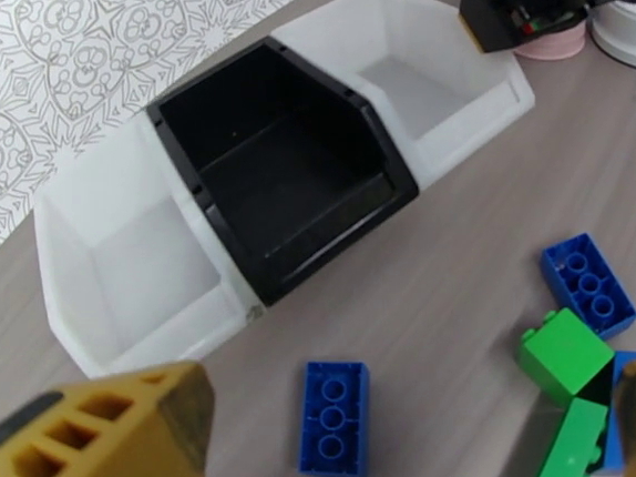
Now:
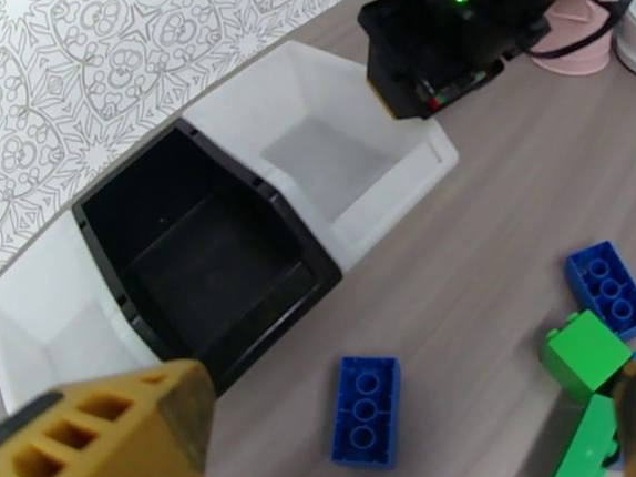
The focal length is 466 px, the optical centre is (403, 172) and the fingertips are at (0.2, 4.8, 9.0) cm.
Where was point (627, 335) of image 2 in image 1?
[608, 333]
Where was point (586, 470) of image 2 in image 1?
out of view
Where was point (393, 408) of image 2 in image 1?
[362, 416]
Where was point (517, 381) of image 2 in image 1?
[493, 384]
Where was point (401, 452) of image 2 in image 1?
[373, 460]
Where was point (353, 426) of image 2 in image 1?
[320, 435]
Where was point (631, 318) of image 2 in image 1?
[612, 316]
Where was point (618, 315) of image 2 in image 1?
[599, 312]
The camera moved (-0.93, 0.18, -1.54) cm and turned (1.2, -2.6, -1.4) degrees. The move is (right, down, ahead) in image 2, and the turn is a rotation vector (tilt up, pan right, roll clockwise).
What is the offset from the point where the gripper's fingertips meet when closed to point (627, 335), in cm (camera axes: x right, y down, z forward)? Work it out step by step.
Match in image 1: (608, 333)
Lens distortion: too large to triangulate
Depth ≈ 23.3 cm
Right of the camera ≈ 13.1 cm
Down from the camera ≈ 9.5 cm
From the fingertips = (right, down, depth) - fingertips = (13.1, 9.5, 23.3) - (0.2, 4.8, 9.0) = (12.9, 4.7, 14.3) cm
Is that point where the fingertips would close? no
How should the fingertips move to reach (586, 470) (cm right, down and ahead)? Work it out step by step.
Match in image 1: out of view, so can't triangulate
Depth ≈ 17.2 cm
Right of the camera ≈ 8.8 cm
Down from the camera ≈ 14.3 cm
From the fingertips = (right, down, depth) - fingertips = (8.8, 14.3, 17.2) - (0.2, 4.8, 9.0) = (8.6, 9.5, 8.2) cm
Is that point where the fingertips would close? no
